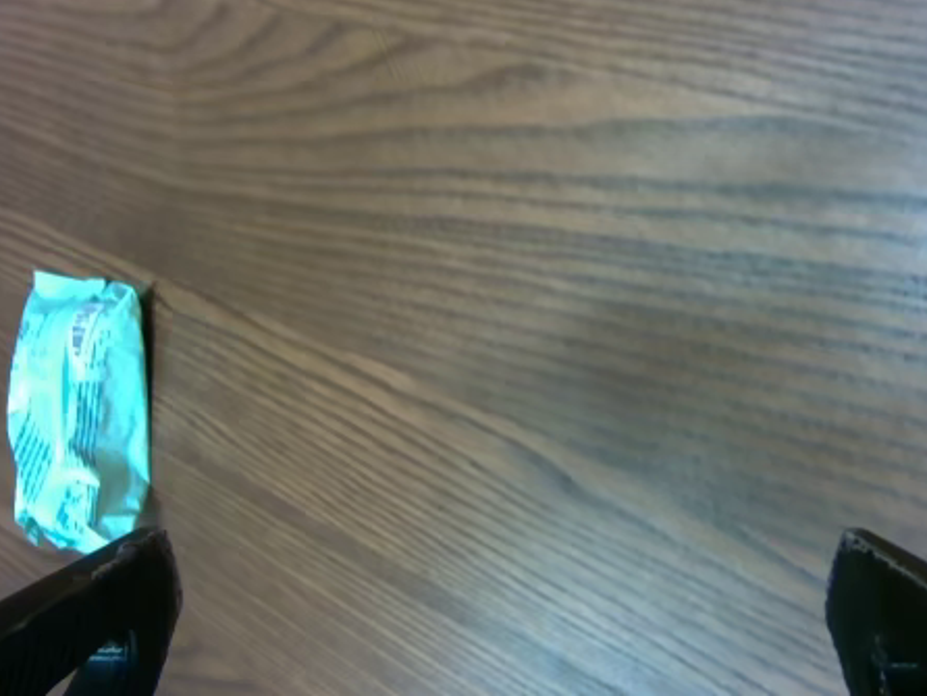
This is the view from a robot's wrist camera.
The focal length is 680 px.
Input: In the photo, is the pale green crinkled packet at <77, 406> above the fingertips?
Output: Yes.
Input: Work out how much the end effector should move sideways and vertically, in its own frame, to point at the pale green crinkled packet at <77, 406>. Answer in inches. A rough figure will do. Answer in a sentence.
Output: Move the gripper 7 inches to the left and 3 inches down.
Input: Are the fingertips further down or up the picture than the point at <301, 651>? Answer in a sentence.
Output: The fingertips are further up in the picture.
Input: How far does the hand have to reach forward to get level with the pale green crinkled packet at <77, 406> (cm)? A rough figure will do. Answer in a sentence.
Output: The remaining forward travel before the fingers are even with the pale green crinkled packet at <77, 406> is 18 centimeters.
